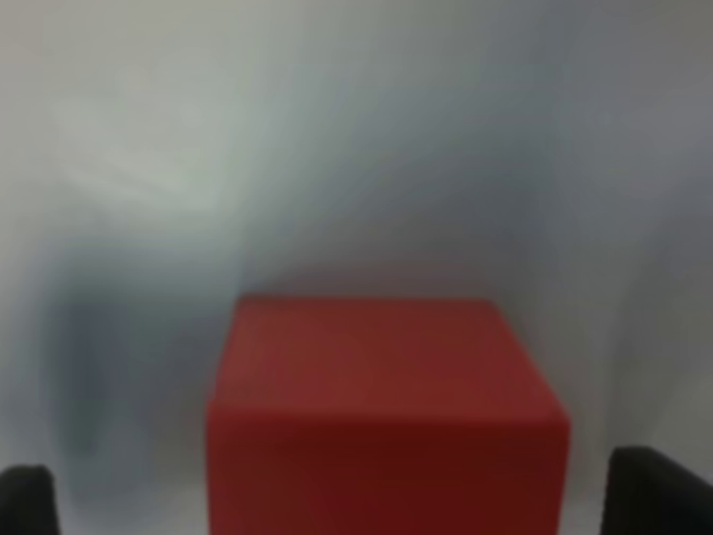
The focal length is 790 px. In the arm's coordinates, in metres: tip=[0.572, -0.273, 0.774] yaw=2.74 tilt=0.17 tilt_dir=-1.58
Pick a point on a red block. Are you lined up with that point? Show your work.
Red block: at (389, 434)
Spot straight below the gripper: (313, 493)
Offset right in the image ≈ 0.008 m
Offset up in the image ≈ 0.021 m
Image right, in the arm's axes = (cos(yaw), sin(yaw)) = (cos(2.74), sin(2.74)) = (-0.920, 0.391)
Image up, in the arm's axes = (-sin(yaw), cos(yaw)) = (-0.391, -0.920)
Move = offset right * image right + offset up * image up = 0.008 * (-0.920, 0.391) + 0.021 * (-0.391, -0.920) = (-0.016, -0.016) m
Target = tip + move = (0.572, -0.273) + (-0.016, -0.016) = (0.556, -0.289) m
Length of the move = sqrt((-0.016)^2 + (-0.016)^2) = 0.023 m
Lined up (within 0.02 m)? 0.023 >= 0.02, so no
